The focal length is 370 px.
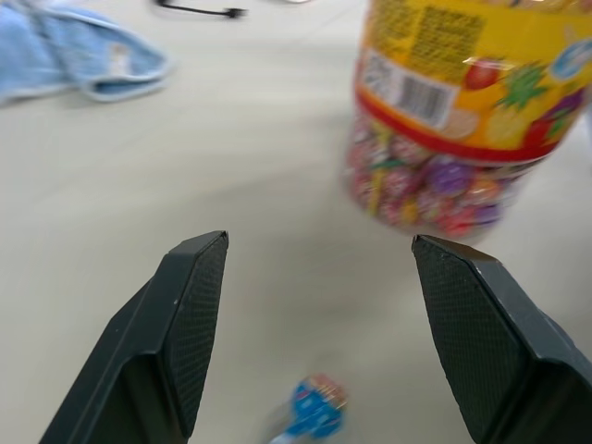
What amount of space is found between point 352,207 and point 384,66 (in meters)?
0.11

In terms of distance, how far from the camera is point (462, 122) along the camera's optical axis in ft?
0.60

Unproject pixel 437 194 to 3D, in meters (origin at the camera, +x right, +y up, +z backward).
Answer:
(0.085, 0.017, -0.220)

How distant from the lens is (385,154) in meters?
0.22

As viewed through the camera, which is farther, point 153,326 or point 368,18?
point 368,18

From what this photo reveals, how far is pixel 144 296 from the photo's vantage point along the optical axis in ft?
0.21

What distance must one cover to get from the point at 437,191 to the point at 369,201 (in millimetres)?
48

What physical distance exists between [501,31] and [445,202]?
97mm

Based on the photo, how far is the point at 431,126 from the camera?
0.19m

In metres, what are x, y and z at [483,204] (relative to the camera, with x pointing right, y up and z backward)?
(0.115, 0.011, -0.222)

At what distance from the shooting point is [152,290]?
0.07 meters

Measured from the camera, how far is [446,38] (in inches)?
6.48

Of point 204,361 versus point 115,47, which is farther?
point 115,47

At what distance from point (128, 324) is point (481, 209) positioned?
0.715 feet

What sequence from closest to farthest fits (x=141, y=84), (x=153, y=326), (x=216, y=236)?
(x=153, y=326)
(x=216, y=236)
(x=141, y=84)

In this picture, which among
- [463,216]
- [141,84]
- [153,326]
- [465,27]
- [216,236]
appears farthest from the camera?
[141,84]

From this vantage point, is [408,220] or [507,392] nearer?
[507,392]

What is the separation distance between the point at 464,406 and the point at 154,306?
6.4cm

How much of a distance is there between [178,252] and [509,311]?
0.210 feet

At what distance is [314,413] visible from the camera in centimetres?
13.4

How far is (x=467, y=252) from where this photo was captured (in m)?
0.08

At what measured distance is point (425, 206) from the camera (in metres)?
0.23

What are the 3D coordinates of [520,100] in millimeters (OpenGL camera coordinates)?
(106, 58, -170)
